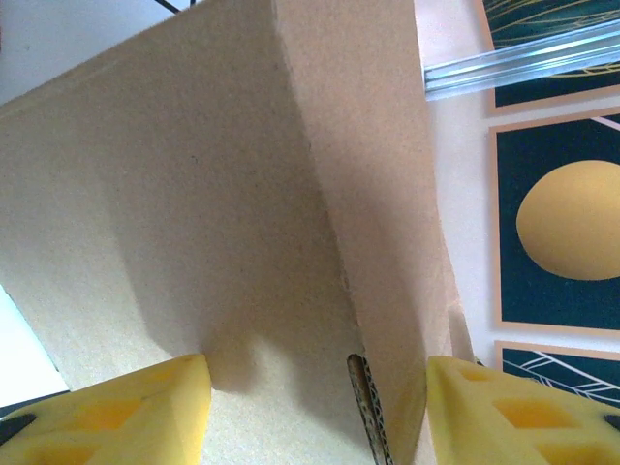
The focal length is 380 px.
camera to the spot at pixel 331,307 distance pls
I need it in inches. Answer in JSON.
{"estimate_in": 2.7}

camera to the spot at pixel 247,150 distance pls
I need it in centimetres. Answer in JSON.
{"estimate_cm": 6.2}

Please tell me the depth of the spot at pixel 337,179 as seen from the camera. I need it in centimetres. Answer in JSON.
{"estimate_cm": 6.5}

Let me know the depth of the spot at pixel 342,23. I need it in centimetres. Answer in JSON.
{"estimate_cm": 6.4}

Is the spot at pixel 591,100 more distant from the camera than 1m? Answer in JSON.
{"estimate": false}

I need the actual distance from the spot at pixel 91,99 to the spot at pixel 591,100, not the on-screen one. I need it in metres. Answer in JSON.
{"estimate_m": 0.701}

